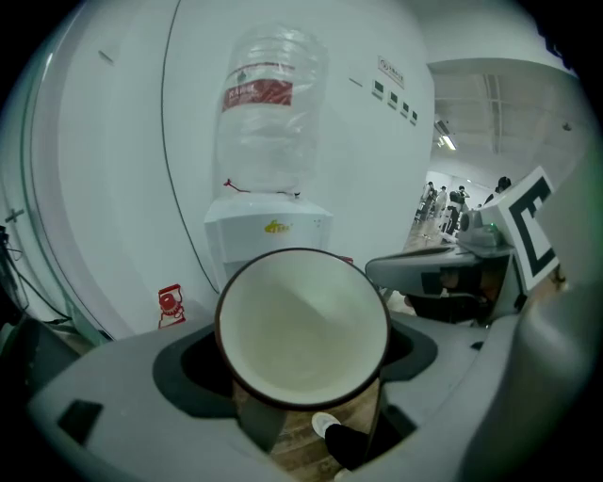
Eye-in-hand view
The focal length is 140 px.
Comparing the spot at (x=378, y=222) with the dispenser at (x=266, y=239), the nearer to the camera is the dispenser at (x=266, y=239).
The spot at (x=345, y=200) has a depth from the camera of sixty-nine centimetres.
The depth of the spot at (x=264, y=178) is twenty-nine centimetres.
